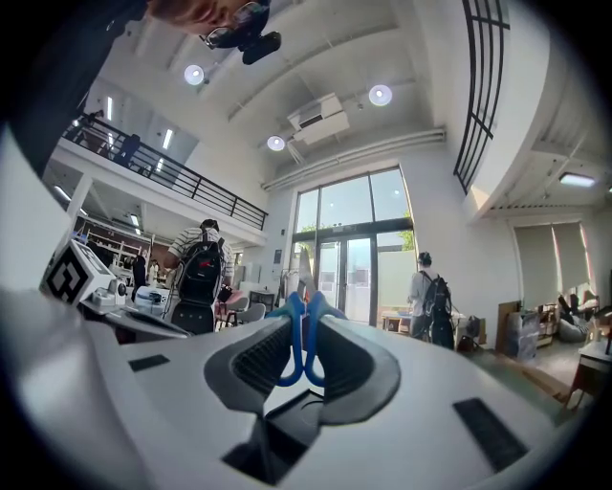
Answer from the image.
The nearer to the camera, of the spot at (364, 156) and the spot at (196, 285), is the spot at (196, 285).
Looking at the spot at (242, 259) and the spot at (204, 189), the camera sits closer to the spot at (204, 189).
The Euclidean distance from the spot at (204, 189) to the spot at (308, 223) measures 3.39 m.
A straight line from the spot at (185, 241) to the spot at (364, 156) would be 4.68 m long.
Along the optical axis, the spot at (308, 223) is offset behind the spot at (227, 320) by 2.93 m.
